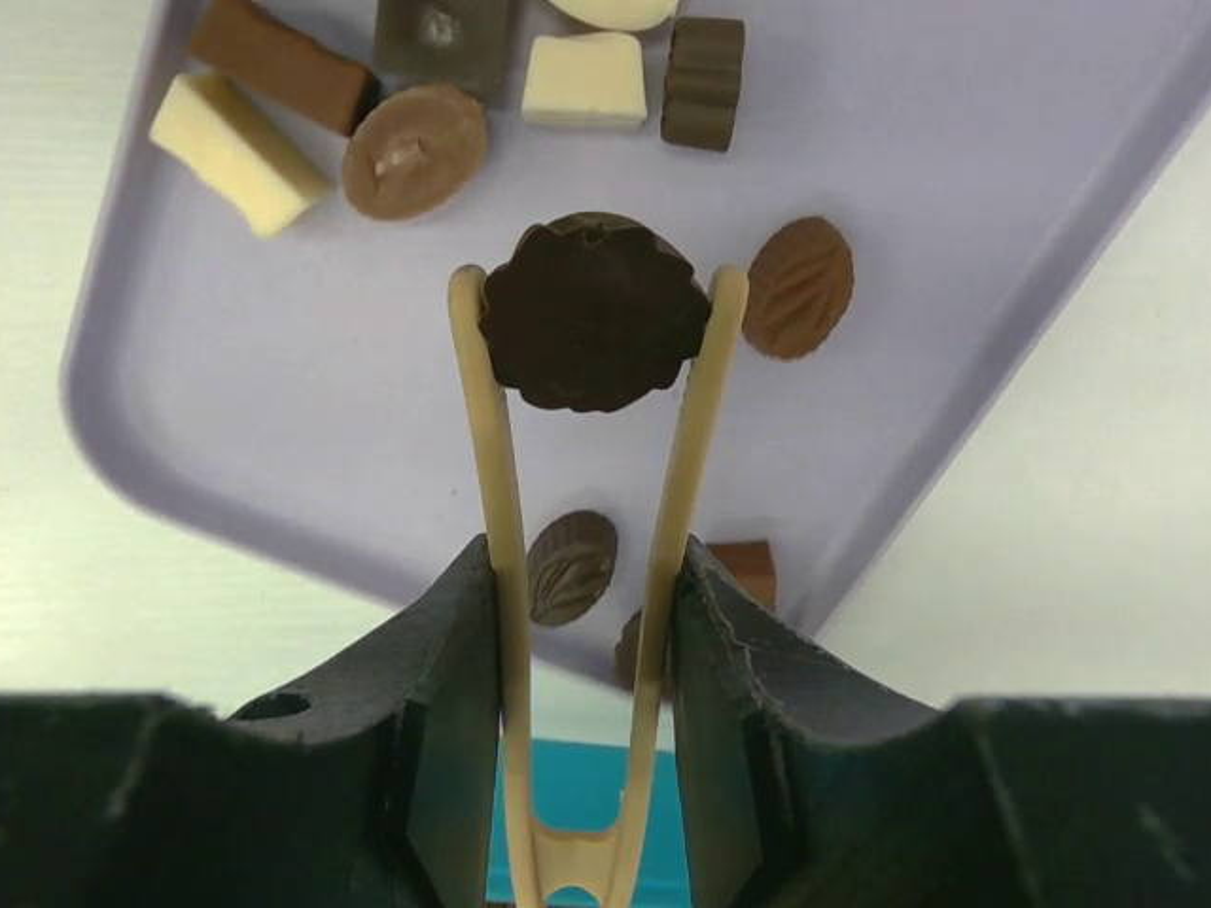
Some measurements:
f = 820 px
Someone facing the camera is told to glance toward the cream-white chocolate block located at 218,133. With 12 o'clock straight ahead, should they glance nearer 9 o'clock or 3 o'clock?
3 o'clock
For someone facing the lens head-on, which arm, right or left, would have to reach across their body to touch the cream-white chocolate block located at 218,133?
left
